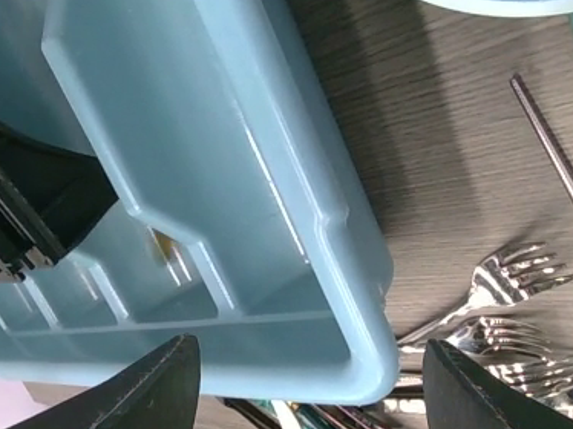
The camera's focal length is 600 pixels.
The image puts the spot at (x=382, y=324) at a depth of 8.8 inches.
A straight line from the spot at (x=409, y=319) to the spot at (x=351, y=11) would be 6.5 inches long.
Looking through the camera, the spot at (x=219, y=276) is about 13.3 inches away.
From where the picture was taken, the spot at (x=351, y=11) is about 10.9 inches away.
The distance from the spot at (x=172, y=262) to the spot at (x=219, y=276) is 3.3 inches.
